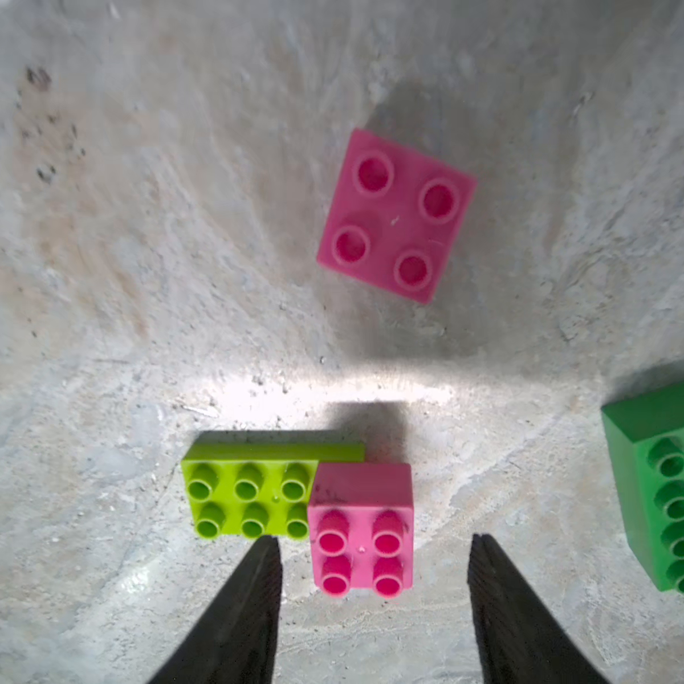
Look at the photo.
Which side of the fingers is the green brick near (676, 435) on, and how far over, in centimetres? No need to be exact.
right by 9
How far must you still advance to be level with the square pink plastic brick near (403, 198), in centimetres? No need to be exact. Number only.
4
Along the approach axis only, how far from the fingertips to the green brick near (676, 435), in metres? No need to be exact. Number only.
0.03
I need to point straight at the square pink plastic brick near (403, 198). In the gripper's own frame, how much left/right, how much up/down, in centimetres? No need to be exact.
right by 1; up by 7
